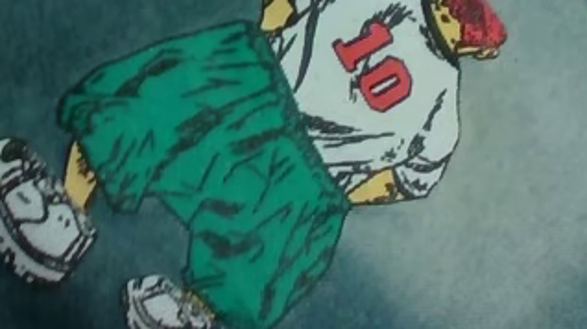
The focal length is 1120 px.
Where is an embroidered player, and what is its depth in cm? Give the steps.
Pixel: (274, 126)
Edges: (177, 37), (334, 249)
Apparent size = sqrt((334 - 177)**2 + (249 - 37)**2) = 264 px
Physical size ~ 5.5 cm
Depth = focal length * physical size / apparent size = 1120 * 5.5 / 264 = 23.3 cm
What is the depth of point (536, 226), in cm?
27.5
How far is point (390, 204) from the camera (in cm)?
24.6
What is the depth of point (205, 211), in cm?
21.4
